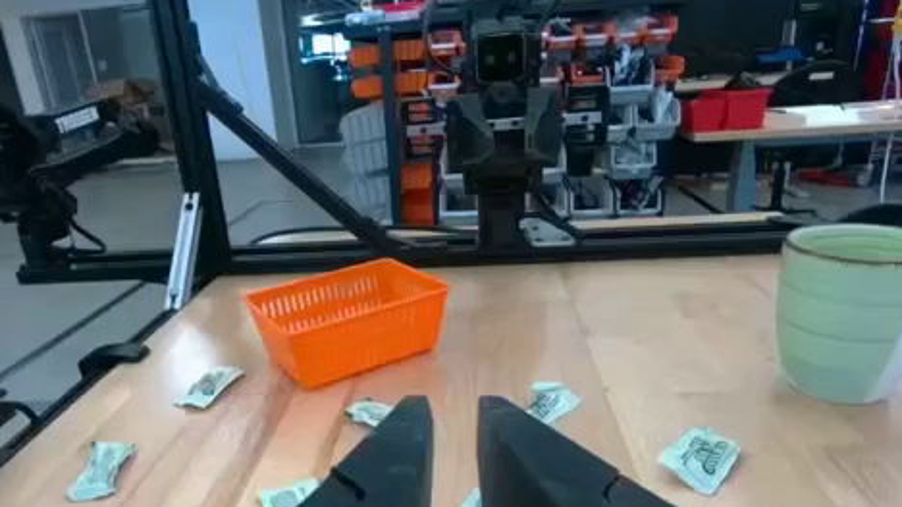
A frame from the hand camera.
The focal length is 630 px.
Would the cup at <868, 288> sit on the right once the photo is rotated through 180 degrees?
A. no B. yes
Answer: A
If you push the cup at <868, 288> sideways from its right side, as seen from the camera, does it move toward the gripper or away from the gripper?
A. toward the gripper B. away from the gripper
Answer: A
